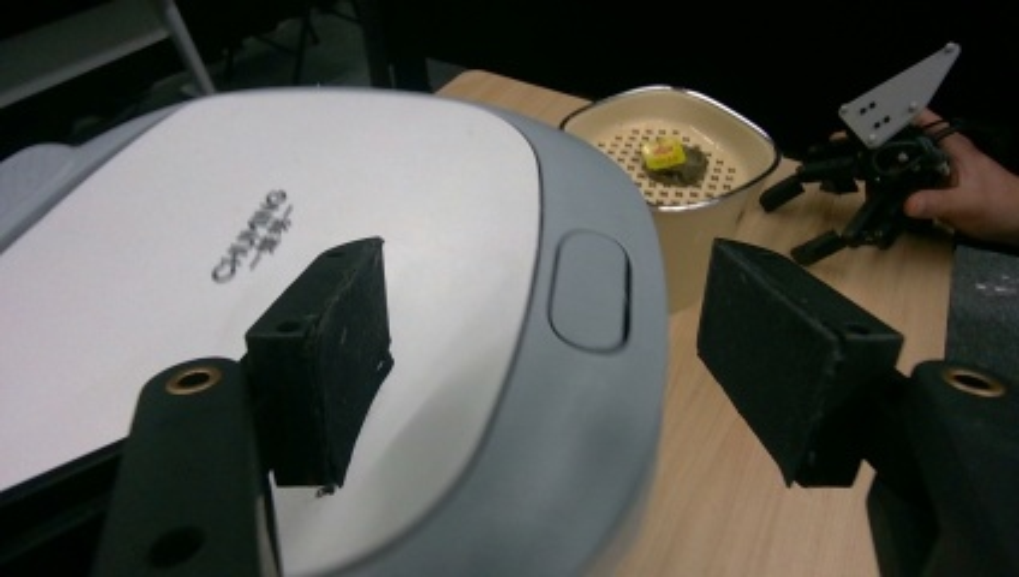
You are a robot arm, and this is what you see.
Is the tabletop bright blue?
No, it's light wood.
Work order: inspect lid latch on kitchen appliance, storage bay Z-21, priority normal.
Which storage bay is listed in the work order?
Bay Z-21
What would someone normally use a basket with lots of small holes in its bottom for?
It is normally used for draining or holding food while letting liquid or air pass through.
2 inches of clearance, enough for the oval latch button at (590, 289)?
Yes
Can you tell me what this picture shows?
Two black gripper fingers reach over a grey and white appliance lid on a wooden table, with a cream perforated basket holding a small yellow item and a hand holding a black mechanical gripper behind it.
